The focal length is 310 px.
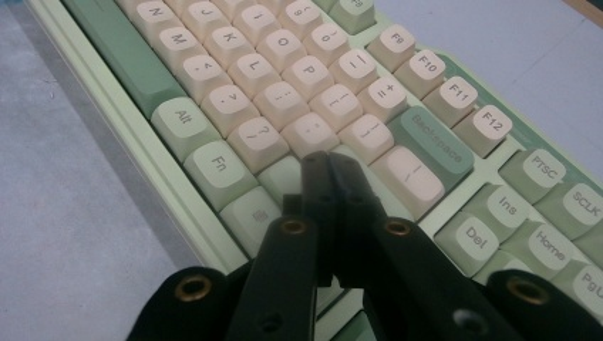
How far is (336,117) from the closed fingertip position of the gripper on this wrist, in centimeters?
3.2

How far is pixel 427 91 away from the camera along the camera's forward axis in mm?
139

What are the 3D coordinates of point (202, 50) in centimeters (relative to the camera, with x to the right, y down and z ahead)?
(-4.2, -5.1, 13.1)

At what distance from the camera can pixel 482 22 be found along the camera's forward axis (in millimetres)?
242

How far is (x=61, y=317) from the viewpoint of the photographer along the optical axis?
0.101 metres

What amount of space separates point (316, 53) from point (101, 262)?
0.121 metres

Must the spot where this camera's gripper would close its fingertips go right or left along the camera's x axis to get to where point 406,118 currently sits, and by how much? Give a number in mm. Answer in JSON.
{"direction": "right", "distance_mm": 34}

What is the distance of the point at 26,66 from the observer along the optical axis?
14.2 centimetres

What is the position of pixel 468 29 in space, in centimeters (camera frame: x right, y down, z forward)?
(12.7, -10.7, 23.3)

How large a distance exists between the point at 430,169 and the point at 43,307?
0.146 meters

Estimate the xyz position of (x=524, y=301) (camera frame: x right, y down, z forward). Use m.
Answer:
(0.040, 0.024, 0.055)

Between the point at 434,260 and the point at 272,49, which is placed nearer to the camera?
the point at 434,260

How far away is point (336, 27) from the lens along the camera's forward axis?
14.3cm

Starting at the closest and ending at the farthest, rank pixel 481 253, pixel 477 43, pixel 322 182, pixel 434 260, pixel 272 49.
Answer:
pixel 434 260
pixel 322 182
pixel 481 253
pixel 272 49
pixel 477 43

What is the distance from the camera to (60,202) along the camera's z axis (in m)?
0.118

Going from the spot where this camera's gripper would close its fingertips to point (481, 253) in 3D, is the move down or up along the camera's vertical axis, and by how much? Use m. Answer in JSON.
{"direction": "down", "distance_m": 0.023}

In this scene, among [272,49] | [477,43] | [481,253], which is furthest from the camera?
[477,43]

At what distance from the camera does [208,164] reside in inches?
4.19

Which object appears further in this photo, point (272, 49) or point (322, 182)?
point (272, 49)

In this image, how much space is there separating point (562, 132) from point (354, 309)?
196mm

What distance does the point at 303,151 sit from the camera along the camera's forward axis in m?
0.117

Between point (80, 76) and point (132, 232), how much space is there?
2.66 inches

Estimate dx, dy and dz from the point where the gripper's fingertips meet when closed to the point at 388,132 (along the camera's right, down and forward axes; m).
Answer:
(0.027, -0.022, 0.012)

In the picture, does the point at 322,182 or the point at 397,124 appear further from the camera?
the point at 397,124

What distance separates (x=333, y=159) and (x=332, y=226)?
2.4 cm

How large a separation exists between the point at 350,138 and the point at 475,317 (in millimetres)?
83

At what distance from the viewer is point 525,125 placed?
145mm
